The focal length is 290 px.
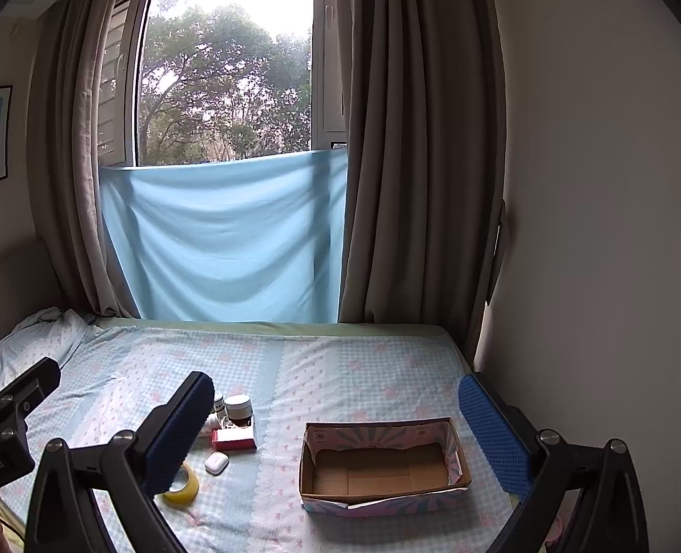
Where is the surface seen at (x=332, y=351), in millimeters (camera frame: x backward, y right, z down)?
(-910, -25, 242)

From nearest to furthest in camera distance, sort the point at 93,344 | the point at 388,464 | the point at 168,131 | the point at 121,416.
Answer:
the point at 388,464, the point at 121,416, the point at 93,344, the point at 168,131

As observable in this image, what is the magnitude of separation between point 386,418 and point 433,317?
55.2cm

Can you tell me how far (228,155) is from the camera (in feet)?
3.493

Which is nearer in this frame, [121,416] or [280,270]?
[121,416]

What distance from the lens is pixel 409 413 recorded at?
0.674 meters

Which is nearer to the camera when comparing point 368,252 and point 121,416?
point 121,416

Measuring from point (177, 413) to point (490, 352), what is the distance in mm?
1109

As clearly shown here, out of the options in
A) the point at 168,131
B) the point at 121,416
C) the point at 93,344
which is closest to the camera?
the point at 121,416

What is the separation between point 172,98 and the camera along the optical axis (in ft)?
3.104

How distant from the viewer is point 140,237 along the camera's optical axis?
3.734 feet

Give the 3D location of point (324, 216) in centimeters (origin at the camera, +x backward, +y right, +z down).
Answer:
(-114.6, -6.2, -24.0)

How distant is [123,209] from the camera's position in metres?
1.081

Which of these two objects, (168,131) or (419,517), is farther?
(168,131)

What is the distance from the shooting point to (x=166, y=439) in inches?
2.63

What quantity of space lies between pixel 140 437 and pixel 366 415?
2.282 feet

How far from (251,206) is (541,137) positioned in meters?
1.071

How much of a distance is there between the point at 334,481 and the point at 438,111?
3.496ft

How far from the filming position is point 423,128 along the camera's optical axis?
0.819 meters

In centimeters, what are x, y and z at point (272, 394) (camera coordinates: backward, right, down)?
(-74.1, -18.9, 32.7)

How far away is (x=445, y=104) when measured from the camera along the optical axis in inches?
31.07

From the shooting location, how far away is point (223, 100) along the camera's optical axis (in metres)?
0.977

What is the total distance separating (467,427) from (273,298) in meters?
0.958
